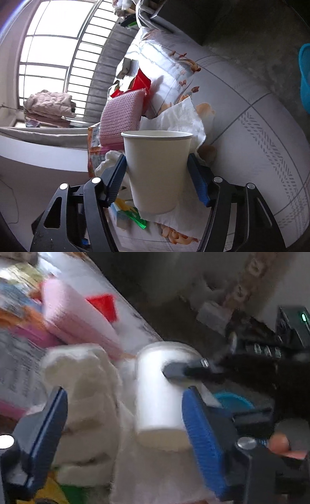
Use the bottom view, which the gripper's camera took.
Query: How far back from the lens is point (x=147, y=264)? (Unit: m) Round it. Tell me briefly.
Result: From the lens, point (x=147, y=264) is about 1.32 m away.
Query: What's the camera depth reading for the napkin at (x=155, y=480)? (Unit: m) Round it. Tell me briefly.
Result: The depth of the napkin at (x=155, y=480) is 0.22 m.
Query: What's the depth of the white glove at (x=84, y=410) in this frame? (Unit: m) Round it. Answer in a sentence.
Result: The photo places the white glove at (x=84, y=410) at a depth of 0.18 m.
